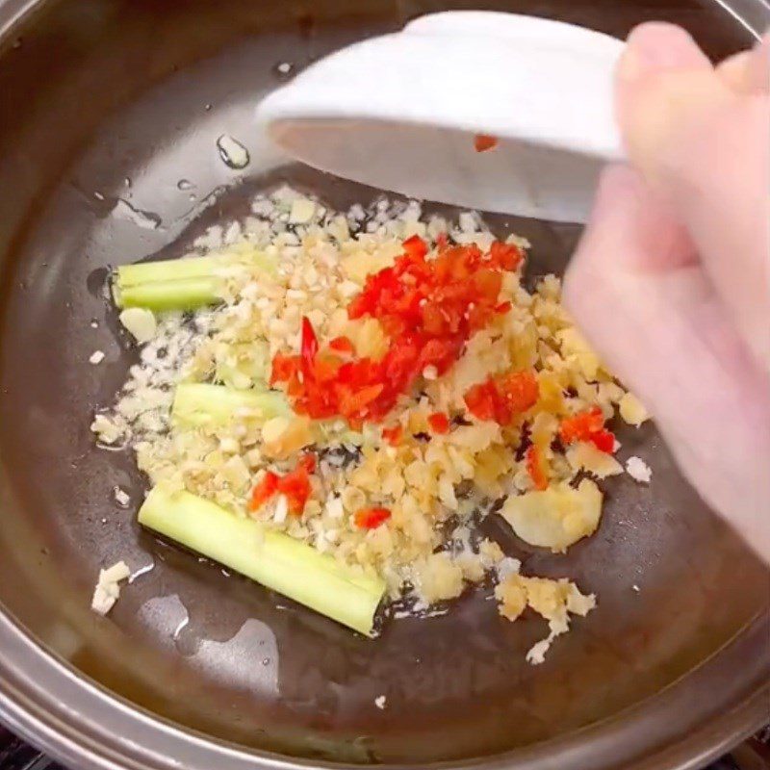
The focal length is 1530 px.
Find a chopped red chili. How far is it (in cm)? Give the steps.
Pixel: (409, 324)
Edge pixels: (295, 409), (515, 245)
Size in pixels = √((515 − 295)² + (409 − 245)²) = 274 px
Real size ≈ 6.5 cm
Distance from the camera = focal length × real size ÷ size in pixels = 1530 × 6.5 ÷ 274 = 36.3 cm
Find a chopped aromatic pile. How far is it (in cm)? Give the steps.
Pixel: (365, 407)
Edge pixels: (126, 326), (619, 473)
Size in pixels = √((619 − 126)² + (473 − 326)²) = 514 px
Real size ≈ 12.3 cm
Distance from the camera = focal length × real size ÷ size in pixels = 1530 × 12.3 ÷ 514 = 36.6 cm
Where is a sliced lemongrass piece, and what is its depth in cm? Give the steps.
Pixel: (266, 557)
Edge pixels: (146, 500), (375, 609)
Size in pixels = √((375 − 146)² + (609 − 500)²) = 254 px
Real size ≈ 5.9 cm
Distance from the camera = focal length × real size ÷ size in pixels = 1530 × 5.9 ÷ 254 = 35.5 cm
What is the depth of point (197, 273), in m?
0.388
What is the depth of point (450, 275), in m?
0.367
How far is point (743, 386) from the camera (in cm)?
26.5
